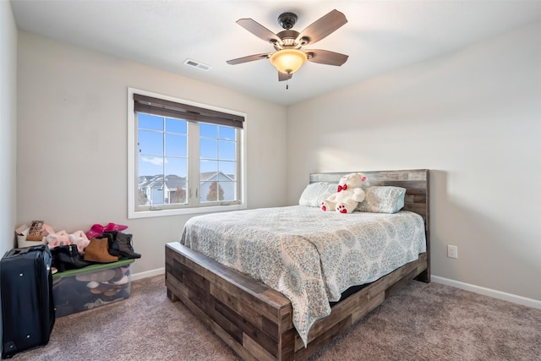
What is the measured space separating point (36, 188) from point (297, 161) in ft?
10.8

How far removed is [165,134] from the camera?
3057 millimetres

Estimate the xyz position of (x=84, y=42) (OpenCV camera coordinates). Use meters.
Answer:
(-1.80, -1.33, 2.35)

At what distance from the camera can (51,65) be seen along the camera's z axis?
2289 mm

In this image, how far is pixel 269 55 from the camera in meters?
2.04

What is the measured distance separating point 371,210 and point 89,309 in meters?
2.79

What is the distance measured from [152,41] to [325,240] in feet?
7.91

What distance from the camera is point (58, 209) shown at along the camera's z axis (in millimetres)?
2301

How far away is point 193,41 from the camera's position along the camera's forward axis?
2.33m

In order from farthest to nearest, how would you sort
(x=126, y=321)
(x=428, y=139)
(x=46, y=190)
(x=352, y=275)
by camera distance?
1. (x=428, y=139)
2. (x=46, y=190)
3. (x=126, y=321)
4. (x=352, y=275)

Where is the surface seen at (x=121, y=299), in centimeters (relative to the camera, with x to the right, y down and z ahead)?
(-137, 110, 224)

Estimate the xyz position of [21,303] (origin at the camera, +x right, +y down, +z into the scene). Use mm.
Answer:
(-1565, 771, 1527)

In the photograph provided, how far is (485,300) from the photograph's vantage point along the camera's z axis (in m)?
2.22

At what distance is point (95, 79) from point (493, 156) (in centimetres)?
400

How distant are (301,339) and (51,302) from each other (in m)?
1.82

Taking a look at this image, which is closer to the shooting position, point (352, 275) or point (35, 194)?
point (352, 275)

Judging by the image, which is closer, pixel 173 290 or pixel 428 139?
pixel 173 290

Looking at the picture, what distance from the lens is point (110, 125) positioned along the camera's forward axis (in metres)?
2.60

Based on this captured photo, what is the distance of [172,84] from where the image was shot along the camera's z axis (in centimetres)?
302

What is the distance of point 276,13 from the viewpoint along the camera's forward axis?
76.4 inches

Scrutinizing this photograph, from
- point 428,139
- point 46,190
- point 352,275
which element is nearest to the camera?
point 352,275

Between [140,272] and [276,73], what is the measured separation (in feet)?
9.41

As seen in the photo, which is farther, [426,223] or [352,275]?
[426,223]
